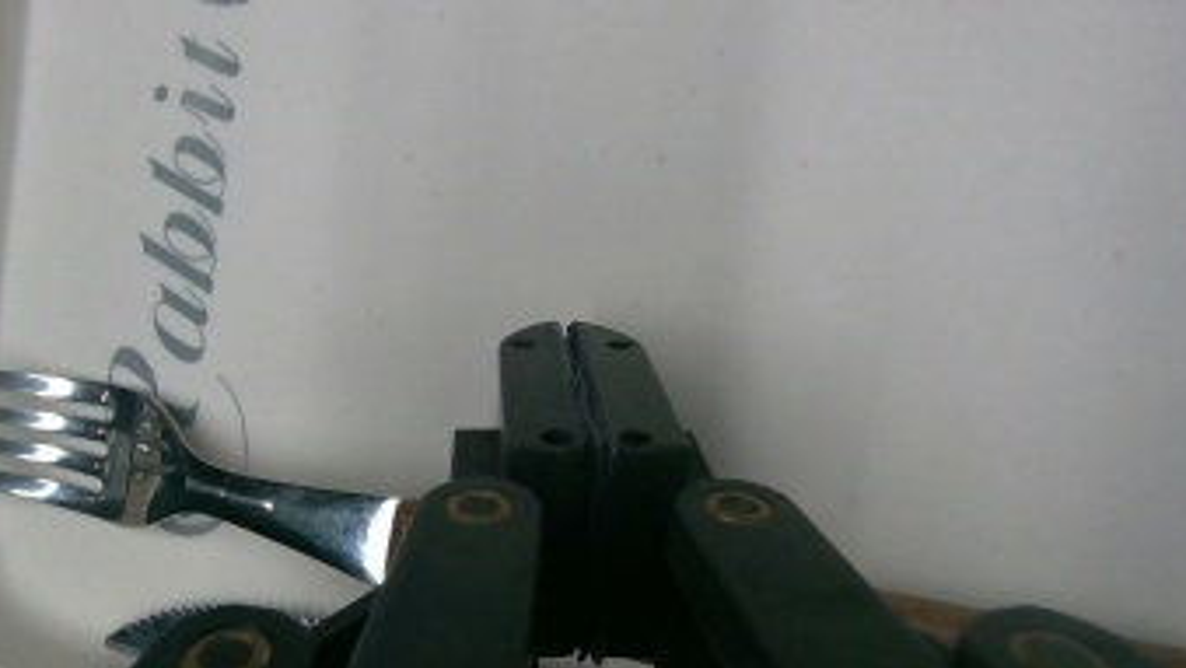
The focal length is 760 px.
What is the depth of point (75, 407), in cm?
13.9
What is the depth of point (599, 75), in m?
0.109
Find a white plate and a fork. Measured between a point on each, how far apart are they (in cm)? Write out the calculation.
White plate: at (897, 208), depth ≈ 9.7 cm
Fork: at (155, 480), depth ≈ 13.2 cm
Gap across the image ≈ 11.8 cm
Depth gap = 13.2 − 9.7 = 3.5 cm
Distance = √(gap across the image² + depth gap²) = √(11.8² + 3.5²) = 12.3 cm
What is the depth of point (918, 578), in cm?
9.6
